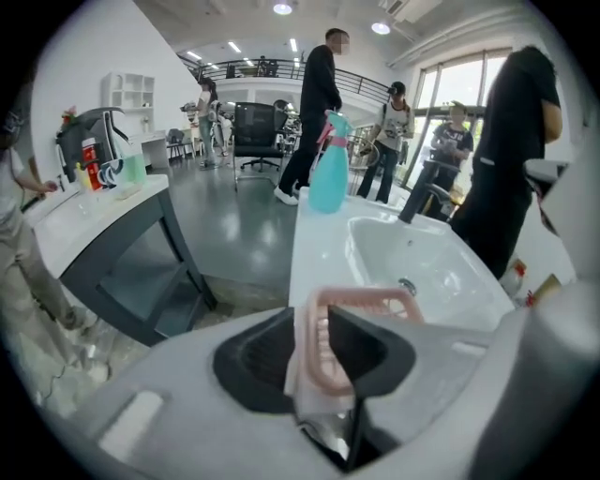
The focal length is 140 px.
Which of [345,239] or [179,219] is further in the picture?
[179,219]

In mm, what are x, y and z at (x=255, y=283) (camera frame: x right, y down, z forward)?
(-255, 231, 662)

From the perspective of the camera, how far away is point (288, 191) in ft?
4.464

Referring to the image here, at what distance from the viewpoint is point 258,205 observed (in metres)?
1.250

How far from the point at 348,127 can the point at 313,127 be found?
3.502ft

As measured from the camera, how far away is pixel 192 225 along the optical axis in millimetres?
892

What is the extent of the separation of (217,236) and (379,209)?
94.2 centimetres

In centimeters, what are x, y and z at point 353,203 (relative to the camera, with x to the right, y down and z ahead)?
(12.9, -9.1, 37.0)

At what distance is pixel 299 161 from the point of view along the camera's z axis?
118.1 cm

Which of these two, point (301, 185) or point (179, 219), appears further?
point (301, 185)

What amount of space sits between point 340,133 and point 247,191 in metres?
1.454

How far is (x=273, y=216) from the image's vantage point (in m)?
1.158

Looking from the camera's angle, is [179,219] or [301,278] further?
[179,219]

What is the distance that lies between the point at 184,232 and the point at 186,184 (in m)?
1.154

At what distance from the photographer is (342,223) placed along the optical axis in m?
0.292

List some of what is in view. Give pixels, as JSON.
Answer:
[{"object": "soap dish", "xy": [367, 296]}]

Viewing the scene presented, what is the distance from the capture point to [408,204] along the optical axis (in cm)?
34.6

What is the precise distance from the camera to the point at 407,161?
154.16 inches
